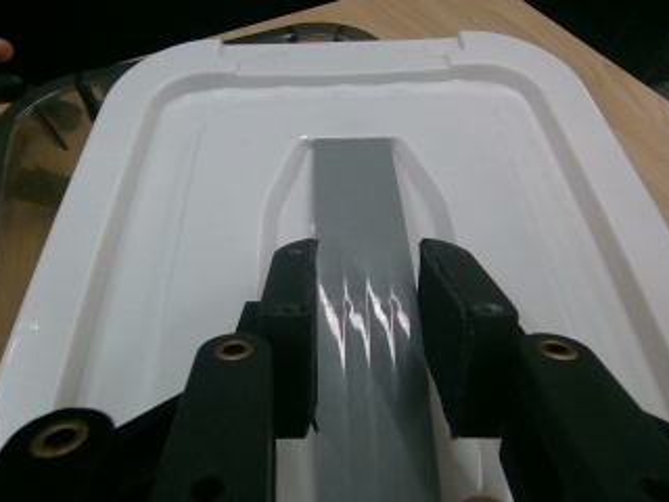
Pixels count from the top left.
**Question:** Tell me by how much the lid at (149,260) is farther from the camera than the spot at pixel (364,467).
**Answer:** 2.3 inches

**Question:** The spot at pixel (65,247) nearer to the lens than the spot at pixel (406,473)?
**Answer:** nope

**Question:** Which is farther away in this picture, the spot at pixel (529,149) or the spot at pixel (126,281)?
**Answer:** the spot at pixel (529,149)

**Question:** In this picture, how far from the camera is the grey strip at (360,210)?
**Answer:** 5.5 inches

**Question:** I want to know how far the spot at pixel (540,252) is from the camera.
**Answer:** 5.7 inches

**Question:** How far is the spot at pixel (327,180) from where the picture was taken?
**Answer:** 6.0 inches

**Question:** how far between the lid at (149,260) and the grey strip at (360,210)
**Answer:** 2.7 inches

